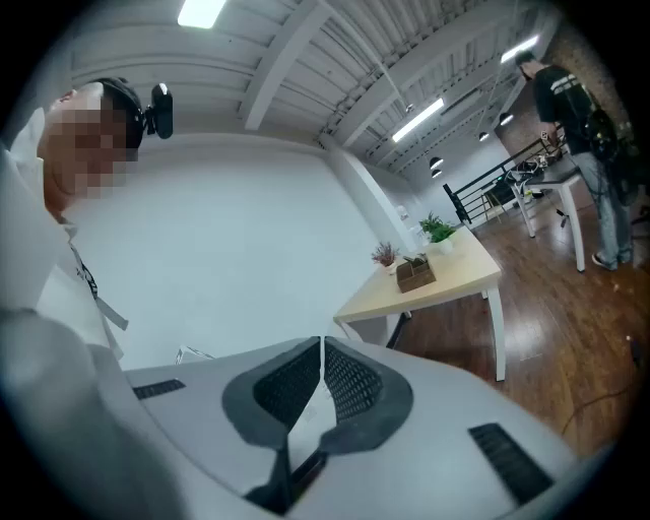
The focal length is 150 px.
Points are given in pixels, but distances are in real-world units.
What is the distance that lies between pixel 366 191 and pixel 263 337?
83.26 inches

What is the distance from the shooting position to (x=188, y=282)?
64.1 centimetres

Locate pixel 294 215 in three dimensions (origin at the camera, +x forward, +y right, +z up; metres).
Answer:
(1.282, -0.249, 0.391)

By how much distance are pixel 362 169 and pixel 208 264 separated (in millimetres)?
2452

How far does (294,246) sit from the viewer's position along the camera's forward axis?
1155 mm

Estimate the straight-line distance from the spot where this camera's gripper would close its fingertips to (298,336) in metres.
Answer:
0.91

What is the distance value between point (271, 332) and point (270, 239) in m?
0.62

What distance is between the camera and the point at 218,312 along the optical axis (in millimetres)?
688

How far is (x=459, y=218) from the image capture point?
398.3 centimetres

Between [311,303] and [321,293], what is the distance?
125mm

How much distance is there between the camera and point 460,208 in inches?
131.87

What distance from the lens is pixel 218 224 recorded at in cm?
86.0

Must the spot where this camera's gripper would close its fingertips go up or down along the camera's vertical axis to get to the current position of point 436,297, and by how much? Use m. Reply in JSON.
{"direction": "down", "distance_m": 0.104}

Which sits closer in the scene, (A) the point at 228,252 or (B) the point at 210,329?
(B) the point at 210,329

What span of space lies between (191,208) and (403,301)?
134.8cm

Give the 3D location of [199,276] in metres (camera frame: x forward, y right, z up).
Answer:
(0.691, -0.660, -0.084)

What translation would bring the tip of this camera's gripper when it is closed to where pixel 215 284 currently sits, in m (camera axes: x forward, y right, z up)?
(0.625, -0.575, -0.076)

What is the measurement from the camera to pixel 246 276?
0.85 meters

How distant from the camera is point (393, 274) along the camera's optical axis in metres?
1.17

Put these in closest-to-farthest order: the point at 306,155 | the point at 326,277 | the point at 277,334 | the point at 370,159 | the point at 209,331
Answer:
the point at 209,331 < the point at 277,334 < the point at 326,277 < the point at 306,155 < the point at 370,159

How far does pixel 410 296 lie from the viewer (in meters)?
0.69

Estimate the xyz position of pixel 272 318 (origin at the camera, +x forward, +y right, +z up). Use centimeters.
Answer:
(85.0, -29.6, -33.8)

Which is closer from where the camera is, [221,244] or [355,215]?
[221,244]

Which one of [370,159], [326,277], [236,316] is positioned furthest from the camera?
[370,159]

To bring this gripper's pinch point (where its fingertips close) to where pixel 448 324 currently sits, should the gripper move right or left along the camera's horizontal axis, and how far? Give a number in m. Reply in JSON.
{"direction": "right", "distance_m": 1.215}

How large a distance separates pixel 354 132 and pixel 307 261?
2.20m

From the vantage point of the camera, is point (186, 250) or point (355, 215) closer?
point (186, 250)
